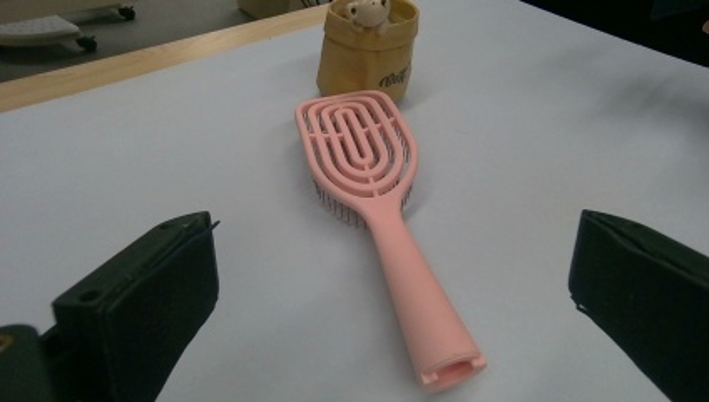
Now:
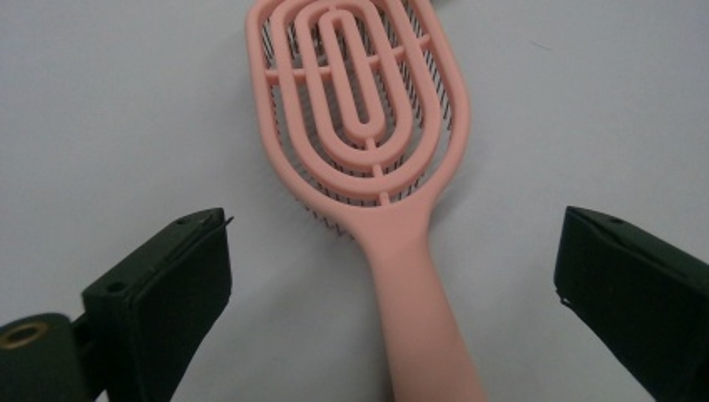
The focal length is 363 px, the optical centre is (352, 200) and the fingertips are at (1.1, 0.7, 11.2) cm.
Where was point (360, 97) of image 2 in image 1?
[360, 147]
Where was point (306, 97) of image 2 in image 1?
[330, 148]
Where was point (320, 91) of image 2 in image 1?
[338, 144]
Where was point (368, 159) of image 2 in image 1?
[366, 174]
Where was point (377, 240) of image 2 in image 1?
[374, 213]
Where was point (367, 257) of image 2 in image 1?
[368, 226]
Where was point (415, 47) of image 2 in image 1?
[387, 123]
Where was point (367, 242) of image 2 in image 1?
[367, 215]
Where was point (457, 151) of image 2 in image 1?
[413, 168]
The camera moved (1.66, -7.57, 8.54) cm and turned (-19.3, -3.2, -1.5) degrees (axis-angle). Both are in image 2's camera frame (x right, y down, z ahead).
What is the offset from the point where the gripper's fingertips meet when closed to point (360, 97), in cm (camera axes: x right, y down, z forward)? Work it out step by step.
Match in image 1: (360, 147)
Lens distortion: small
Without the rotation = (360, 147) rotated by (19.3, 3.2, 1.5) degrees = (386, 10)
Parallax in y = 10 − 97 = -87 px
Pixels from centre = 10 − 200 = -190 px
Depth = (focal length × move down − pixels from centre × move ahead) / parallax = (363 × (-7.57) − (-190) × 8.54) / (-87) = (-2747.91 − (-1622.6)) / (-87) = -1125.31 / (-87) = 12.9 cm
Right of the camera = (x − centre x) × depth / focal length = (360 − 352) × 12.9 / 363 = 0.3 cm
Down from the camera = (y − centre y) × depth / focal length = (97 − 200) × 12.9 / 363 = -3.7 cm
From the fingertips = (right, down, depth) − fingertips = (0.3, -3.7, 12.9) − (1.1, 0.7, 11.2) = (-0.8, -4.4, 1.7) cm
Is that point where the fingertips would close? no
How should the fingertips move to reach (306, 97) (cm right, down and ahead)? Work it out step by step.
Match in image 1: (330, 148)
Lens distortion: small
Without the rotation = (330, 148) rotated by (19.3, 3.2, 1.5) degrees = (352, 11)
Parallax in y = 11 − 97 = -86 px
Pixels from centre = 11 − 200 = -189 px
Depth = (focal length × move down − pixels from centre × move ahead) / parallax = (363 × (-7.57) − (-189) × 8.54) / (-86) = (-2747.91 − (-1614.06)) / (-86) = -1133.85 / (-86) = 13.2 cm
Right of the camera = (x − centre x) × depth / focal length = (306 − 352) × 13.2 / 363 = -1.7 cm
Down from the camera = (y − centre y) × depth / focal length = (97 − 200) × 13.2 / 363 = -3.7 cm
From the fingertips = (right, down, depth) − fingertips = (-1.7, -3.7, 13.2) − (1.1, 0.7, 11.2) = (-2.8, -4.4, 2.0) cm
Is that point where the fingertips would close? no
